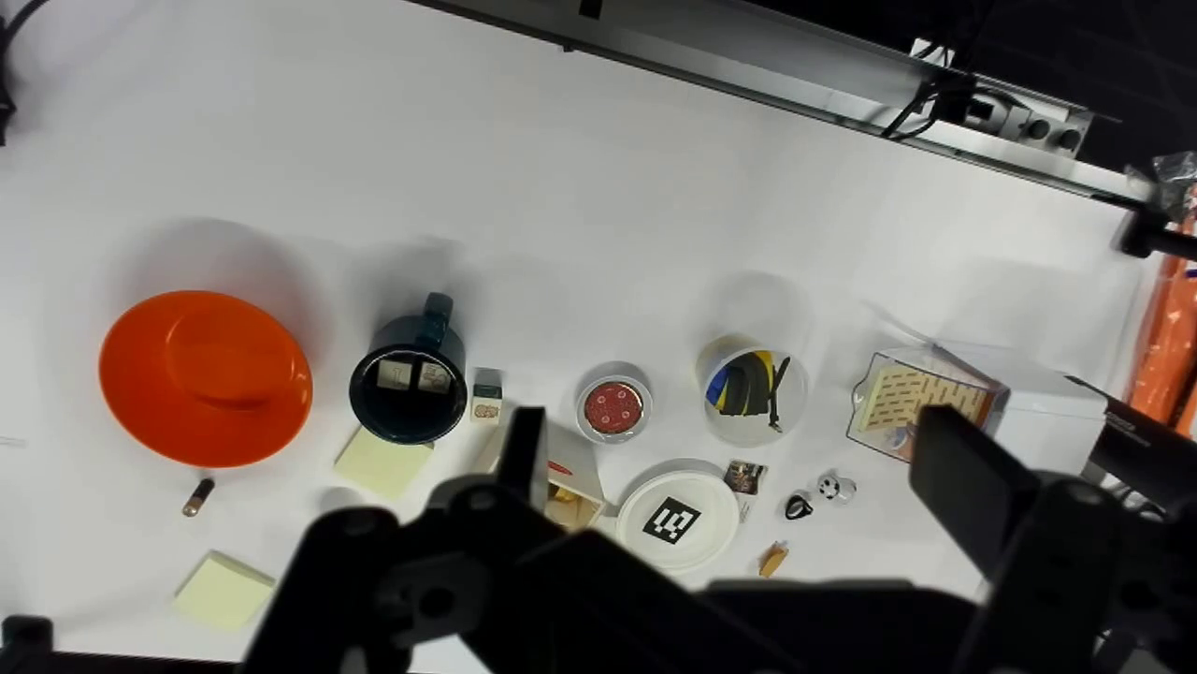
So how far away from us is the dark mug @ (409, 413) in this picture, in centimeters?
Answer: 66.4
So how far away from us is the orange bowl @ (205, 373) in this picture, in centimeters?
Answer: 66.8
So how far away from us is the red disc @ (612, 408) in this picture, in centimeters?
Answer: 75.7
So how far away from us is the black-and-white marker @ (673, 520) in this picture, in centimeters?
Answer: 83.7
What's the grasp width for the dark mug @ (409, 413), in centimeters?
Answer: 9.9
